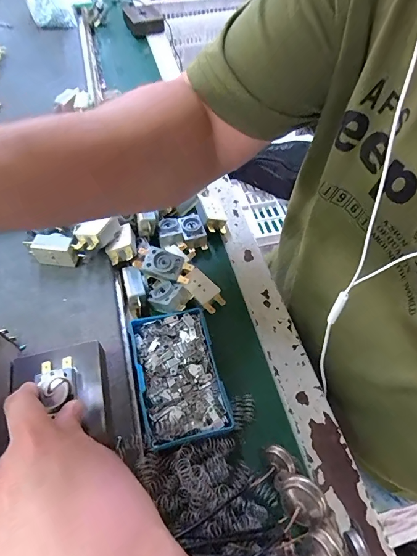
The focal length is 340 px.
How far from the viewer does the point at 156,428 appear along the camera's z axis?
27.6cm

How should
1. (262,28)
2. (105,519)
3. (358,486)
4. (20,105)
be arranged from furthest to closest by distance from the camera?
(20,105), (358,486), (262,28), (105,519)

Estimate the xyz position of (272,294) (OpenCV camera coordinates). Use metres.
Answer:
(0.069, 0.018, 0.373)

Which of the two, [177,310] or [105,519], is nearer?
[105,519]

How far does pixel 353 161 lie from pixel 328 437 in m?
0.227

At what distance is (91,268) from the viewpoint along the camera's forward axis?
346 millimetres

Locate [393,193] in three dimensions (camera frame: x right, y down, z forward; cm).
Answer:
(12.9, -5.9, 24.2)

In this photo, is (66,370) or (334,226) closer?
(66,370)

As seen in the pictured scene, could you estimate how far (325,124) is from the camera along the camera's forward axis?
281 mm

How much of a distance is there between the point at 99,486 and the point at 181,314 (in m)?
0.185

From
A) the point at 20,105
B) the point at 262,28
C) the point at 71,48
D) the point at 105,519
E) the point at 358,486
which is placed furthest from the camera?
the point at 71,48

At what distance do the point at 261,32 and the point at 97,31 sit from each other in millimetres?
653

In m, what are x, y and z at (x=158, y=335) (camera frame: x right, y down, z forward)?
(-0.047, 0.054, 0.323)

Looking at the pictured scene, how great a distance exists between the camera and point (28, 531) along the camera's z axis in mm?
145

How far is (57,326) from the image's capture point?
1.024 ft

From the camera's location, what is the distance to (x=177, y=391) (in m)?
0.299

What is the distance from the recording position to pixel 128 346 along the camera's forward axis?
0.315m

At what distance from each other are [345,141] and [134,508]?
256 millimetres

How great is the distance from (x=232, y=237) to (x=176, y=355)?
0.167 meters

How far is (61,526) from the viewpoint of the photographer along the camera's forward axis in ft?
0.474

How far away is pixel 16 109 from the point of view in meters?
0.511

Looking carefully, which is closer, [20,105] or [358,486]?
[358,486]

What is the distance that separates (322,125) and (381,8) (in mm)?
86
